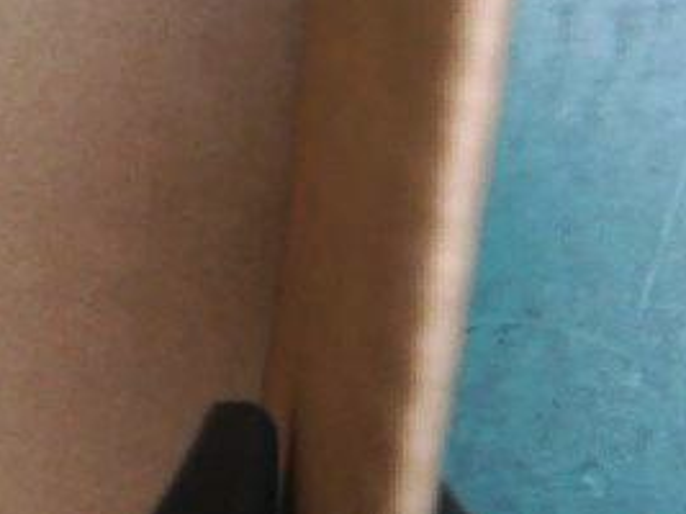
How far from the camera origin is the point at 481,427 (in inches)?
7.48

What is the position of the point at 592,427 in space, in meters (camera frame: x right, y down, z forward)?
(0.036, 0.025, 0.190)

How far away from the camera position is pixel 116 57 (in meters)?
0.161

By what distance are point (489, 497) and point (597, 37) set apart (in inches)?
2.73

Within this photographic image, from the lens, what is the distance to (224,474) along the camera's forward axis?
0.104 meters

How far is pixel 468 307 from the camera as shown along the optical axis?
0.185m

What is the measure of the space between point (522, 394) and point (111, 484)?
6.0cm

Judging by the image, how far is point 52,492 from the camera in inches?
6.96

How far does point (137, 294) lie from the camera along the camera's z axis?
16.9 cm

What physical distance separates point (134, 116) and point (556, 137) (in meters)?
0.059

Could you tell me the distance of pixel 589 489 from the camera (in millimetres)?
192

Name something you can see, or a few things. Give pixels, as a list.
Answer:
- wall [404, 122]

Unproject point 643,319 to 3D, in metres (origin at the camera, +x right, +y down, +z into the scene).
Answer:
(0.043, 0.009, 0.186)

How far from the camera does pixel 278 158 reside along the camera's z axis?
16.5cm
